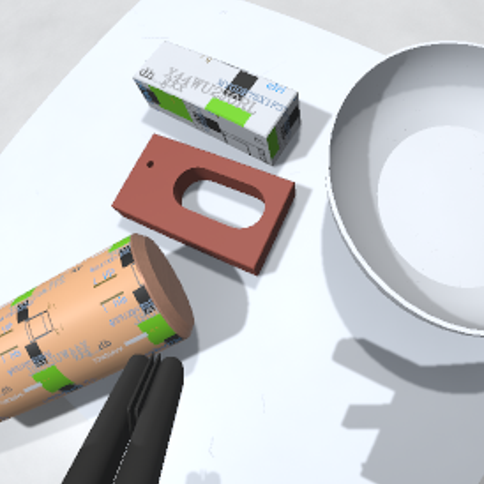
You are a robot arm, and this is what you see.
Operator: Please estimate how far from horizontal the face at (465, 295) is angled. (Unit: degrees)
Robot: Approximately 34°.
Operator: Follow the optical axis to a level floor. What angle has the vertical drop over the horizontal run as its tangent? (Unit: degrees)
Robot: Approximately 70°.
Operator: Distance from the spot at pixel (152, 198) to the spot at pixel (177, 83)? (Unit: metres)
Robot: Approximately 0.064 metres.
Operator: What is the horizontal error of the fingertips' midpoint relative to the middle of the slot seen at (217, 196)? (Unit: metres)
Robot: Approximately 0.086 metres.
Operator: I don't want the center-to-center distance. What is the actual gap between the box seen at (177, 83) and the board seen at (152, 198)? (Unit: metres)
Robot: Approximately 0.010 metres.
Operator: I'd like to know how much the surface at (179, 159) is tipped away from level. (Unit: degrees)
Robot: Approximately 0°.
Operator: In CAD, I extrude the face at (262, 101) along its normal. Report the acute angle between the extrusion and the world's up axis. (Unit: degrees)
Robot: Approximately 0°.
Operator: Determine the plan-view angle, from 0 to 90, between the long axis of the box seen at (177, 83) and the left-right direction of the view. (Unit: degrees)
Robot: Approximately 34°.
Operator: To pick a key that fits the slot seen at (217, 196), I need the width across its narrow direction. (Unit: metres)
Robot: Approximately 0.023 metres.
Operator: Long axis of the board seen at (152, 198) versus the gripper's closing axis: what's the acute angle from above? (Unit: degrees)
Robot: Approximately 24°.
